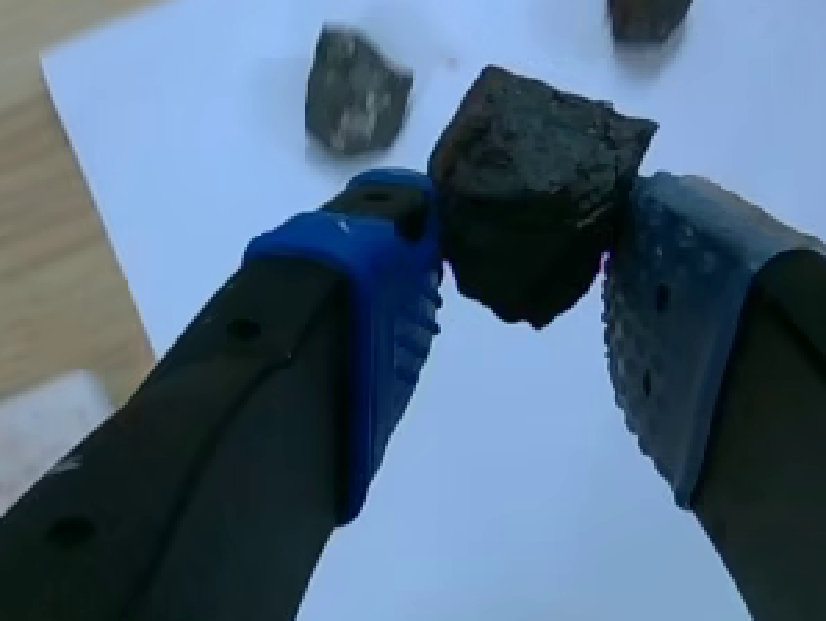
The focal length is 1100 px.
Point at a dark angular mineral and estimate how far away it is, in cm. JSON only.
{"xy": [533, 164], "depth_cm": 11.7}
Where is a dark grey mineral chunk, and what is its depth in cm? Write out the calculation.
Location: (358, 92)
Edge pixels: (346, 152), (368, 41)
Size in pixels = √((368 − 346)² + (152 − 41)²) = 113 px
True size ≈ 2.5 cm
Distance = focal length × true size ÷ size in pixels = 1100 × 2.5 ÷ 113 = 24.3 cm
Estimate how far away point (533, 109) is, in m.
0.120
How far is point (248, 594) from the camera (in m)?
0.091
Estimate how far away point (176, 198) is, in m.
0.247
